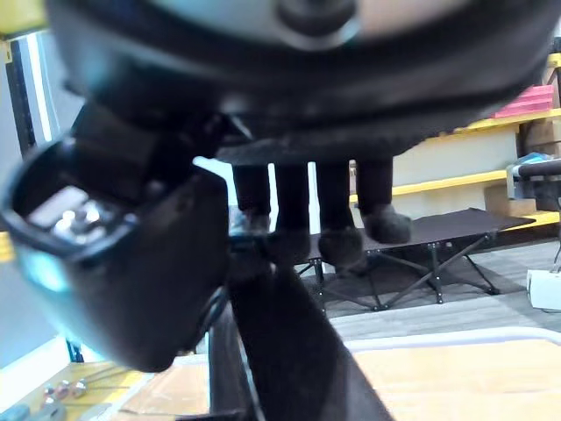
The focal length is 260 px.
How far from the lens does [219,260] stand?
0.071 m

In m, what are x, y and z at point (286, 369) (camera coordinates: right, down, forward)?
(0.000, 0.041, 0.070)

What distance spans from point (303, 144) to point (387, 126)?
0.020m

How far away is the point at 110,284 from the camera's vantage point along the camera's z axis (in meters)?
0.049

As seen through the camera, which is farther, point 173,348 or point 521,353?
point 521,353

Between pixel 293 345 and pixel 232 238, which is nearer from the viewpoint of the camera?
pixel 293 345

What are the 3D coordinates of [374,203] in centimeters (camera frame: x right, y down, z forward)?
(4.1, -0.6, 12.2)

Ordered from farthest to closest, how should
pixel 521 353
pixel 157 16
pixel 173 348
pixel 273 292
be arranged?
1. pixel 521 353
2. pixel 273 292
3. pixel 173 348
4. pixel 157 16

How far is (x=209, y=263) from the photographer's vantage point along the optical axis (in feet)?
0.221

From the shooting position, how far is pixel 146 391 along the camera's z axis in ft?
1.051

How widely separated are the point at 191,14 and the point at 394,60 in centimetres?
3.4

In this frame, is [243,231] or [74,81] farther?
[243,231]

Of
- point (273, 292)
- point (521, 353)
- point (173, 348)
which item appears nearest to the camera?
point (173, 348)

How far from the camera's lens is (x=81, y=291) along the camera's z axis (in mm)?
48

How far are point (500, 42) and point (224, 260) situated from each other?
76 millimetres

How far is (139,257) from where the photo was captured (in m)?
0.050

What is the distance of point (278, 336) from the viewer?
77 millimetres

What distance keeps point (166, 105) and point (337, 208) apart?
3.36 inches

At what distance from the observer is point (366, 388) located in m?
0.072

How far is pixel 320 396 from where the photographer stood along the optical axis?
68 mm

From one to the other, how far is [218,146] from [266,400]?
0.065 metres

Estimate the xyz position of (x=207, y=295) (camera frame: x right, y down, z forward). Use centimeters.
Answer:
(-2.1, 2.1, 7.2)

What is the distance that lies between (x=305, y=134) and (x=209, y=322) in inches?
2.32
